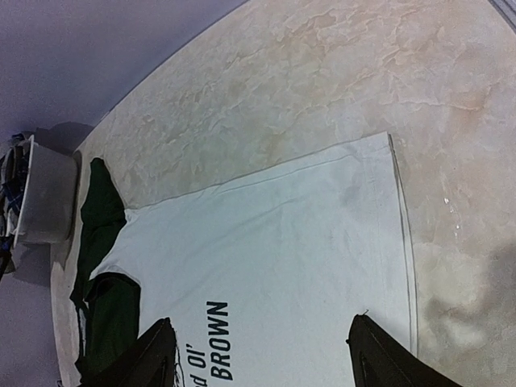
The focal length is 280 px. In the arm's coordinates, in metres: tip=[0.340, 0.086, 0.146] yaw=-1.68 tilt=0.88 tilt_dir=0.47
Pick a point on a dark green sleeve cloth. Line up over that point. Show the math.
Dark green sleeve cloth: pixel (106, 300)
Where the gripper would land: (356, 293)
Error right in the image ≈ -0.395 m
Error up in the image ≈ -0.040 m
Image right, in the arm's axes = (cos(yaw), sin(yaw)) = (cos(-1.68), sin(-1.68)) = (-0.109, -0.994)
Image up, in the arm's axes = (-sin(yaw), cos(yaw)) = (0.994, -0.109)
Move = error right × image right + error up × image up = -0.395 × (-0.109, -0.994) + (-0.040) × (0.994, -0.109) = (0.003, 0.397) m
Target = tip + move = (0.340, 0.086) + (0.003, 0.397) = (0.343, 0.483) m
Length of the move = √(0.003² + 0.397²) = 0.397 m
Lined up before the move (within 0.02 m)? 0.397 ≥ 0.02, so no
